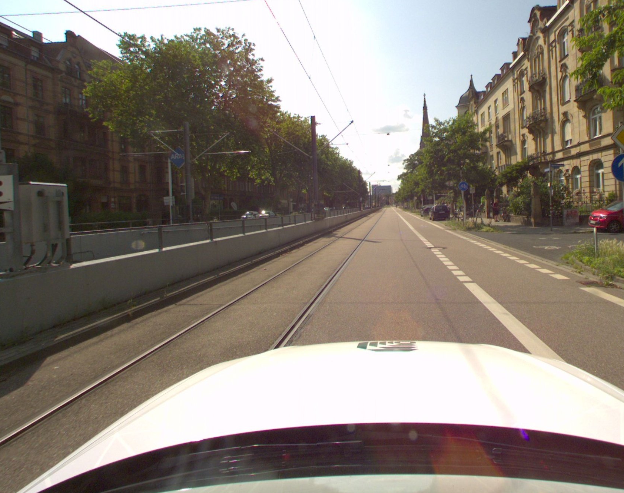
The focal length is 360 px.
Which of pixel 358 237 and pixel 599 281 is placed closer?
pixel 599 281

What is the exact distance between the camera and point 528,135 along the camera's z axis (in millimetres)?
31889

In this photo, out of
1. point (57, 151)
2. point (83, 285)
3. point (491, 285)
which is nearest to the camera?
point (83, 285)

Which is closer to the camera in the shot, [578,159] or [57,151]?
[578,159]

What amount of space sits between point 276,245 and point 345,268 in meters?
5.46

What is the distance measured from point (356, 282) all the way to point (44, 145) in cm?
4128

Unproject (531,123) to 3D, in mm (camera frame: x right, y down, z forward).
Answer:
(19959, -10962, 28710)

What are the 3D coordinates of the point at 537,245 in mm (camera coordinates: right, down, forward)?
(8032, 30, 11648)

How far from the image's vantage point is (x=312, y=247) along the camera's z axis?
14654 millimetres

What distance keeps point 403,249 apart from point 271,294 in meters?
6.93

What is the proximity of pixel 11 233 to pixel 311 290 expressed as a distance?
38322mm

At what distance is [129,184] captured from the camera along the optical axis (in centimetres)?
4914

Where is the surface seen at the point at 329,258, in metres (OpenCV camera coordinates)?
(0.61, 0.33, 11.15)

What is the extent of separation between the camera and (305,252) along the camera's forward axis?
13.0 metres

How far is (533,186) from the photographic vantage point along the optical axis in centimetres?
1879

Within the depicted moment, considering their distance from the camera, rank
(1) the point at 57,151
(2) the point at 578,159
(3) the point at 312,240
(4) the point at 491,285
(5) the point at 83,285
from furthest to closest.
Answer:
(1) the point at 57,151 → (2) the point at 578,159 → (3) the point at 312,240 → (4) the point at 491,285 → (5) the point at 83,285

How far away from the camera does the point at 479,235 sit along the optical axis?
53.5 ft

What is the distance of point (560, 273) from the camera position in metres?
6.95

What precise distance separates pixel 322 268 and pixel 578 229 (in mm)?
15181

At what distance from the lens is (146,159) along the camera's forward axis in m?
52.4

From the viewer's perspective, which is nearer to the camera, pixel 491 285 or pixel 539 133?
pixel 491 285

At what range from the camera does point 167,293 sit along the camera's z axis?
698cm

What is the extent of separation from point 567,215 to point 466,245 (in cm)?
1022
